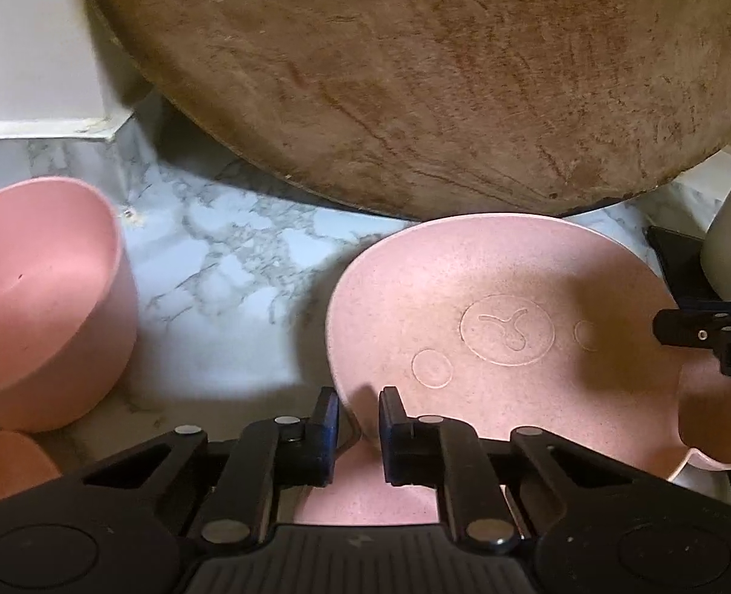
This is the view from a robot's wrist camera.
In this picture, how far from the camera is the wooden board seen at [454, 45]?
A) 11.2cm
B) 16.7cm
B) 16.7cm
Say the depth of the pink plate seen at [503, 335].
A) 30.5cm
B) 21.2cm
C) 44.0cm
B) 21.2cm
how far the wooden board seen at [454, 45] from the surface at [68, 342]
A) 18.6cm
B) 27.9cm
A) 18.6cm
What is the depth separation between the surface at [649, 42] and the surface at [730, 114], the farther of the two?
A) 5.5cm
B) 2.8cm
B) 2.8cm
